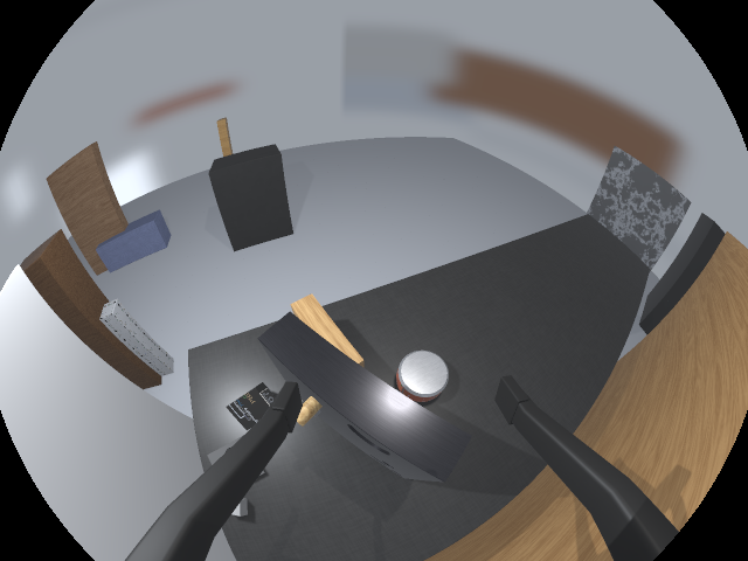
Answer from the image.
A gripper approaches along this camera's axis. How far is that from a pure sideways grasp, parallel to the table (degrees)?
approx. 46°
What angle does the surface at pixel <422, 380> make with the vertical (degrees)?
approx. 90°
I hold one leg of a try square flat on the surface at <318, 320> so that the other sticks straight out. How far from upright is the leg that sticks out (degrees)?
approx. 0°
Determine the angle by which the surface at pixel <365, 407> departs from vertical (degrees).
approx. 90°
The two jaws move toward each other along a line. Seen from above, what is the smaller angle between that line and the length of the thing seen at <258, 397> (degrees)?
approx. 44°
